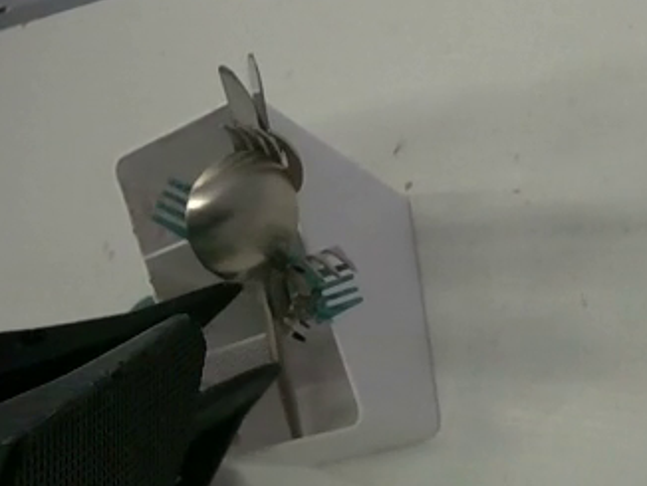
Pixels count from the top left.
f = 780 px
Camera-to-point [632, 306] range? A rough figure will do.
36 centimeters
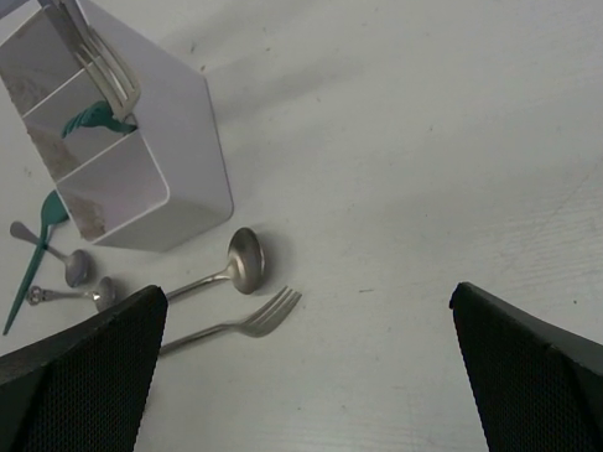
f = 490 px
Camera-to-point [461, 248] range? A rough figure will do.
30 centimeters
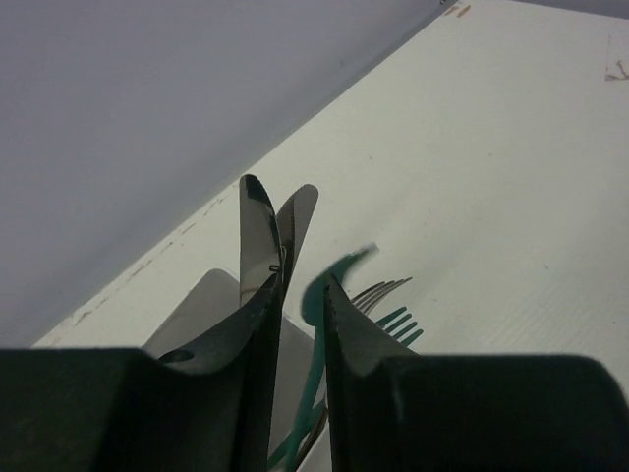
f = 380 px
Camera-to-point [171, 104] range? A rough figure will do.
41 centimeters
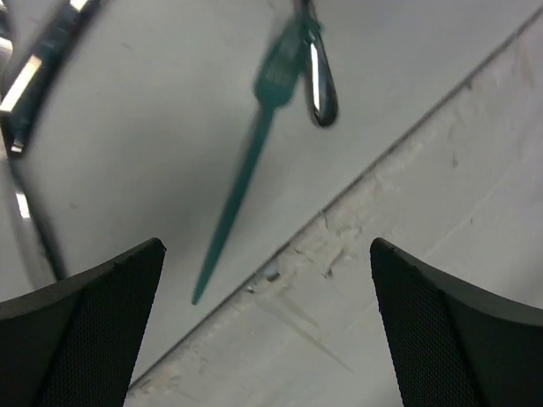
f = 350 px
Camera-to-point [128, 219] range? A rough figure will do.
19 centimeters
